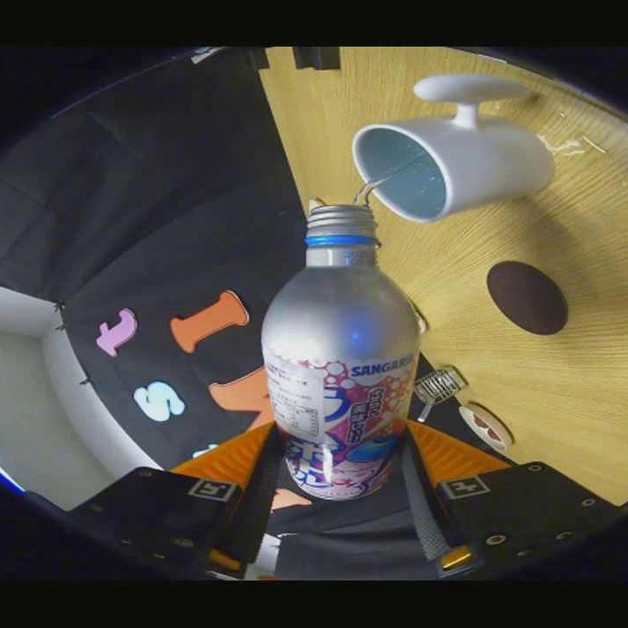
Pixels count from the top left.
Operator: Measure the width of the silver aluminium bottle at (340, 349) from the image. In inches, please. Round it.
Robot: 2in
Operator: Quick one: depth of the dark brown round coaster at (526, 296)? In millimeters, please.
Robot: 183mm
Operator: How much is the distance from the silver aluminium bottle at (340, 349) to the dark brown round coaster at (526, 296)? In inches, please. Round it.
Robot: 7in
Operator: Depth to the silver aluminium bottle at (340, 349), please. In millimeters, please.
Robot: 91mm
